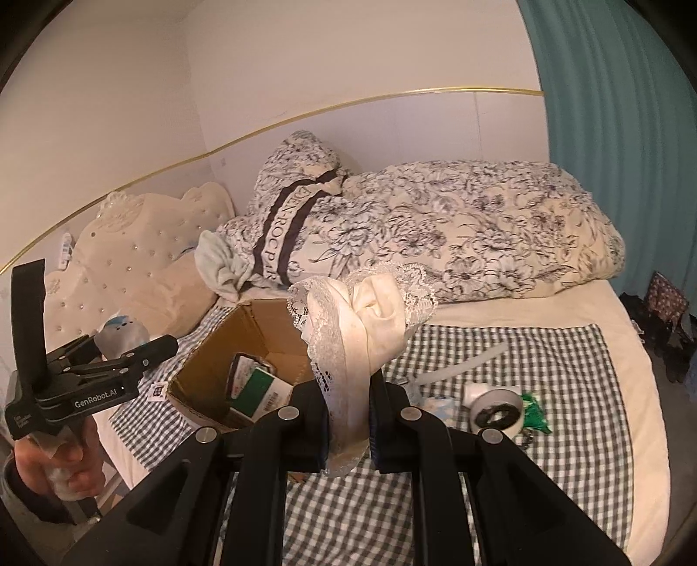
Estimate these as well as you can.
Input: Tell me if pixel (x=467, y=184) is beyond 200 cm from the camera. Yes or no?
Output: no
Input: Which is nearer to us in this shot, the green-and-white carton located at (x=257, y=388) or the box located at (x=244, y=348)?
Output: the green-and-white carton
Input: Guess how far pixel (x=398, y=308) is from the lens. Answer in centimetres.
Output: 10.0 cm
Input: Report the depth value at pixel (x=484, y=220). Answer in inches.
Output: 24.8 in
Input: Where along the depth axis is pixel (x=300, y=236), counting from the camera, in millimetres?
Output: 701 mm
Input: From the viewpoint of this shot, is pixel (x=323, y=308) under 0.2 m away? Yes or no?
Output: yes
